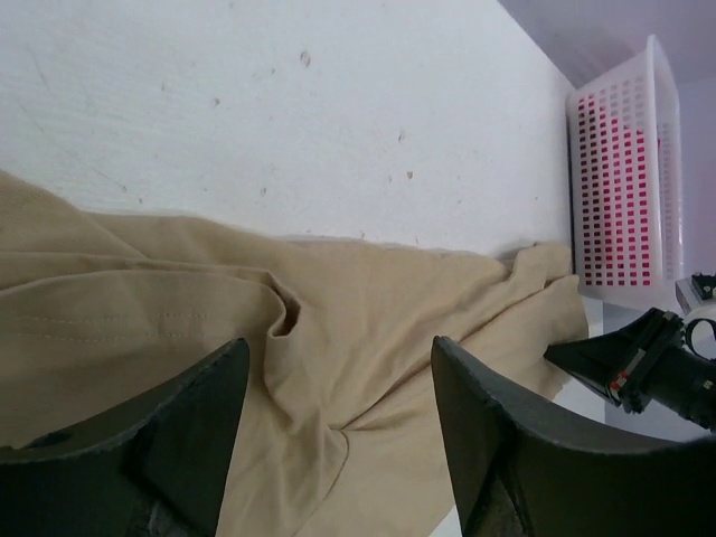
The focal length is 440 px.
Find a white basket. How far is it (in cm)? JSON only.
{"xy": [624, 137], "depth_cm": 51.6}
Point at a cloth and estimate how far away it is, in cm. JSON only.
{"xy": [115, 301], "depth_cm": 14.6}
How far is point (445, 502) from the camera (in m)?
0.325
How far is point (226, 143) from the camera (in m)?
0.202
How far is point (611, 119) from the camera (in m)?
0.529
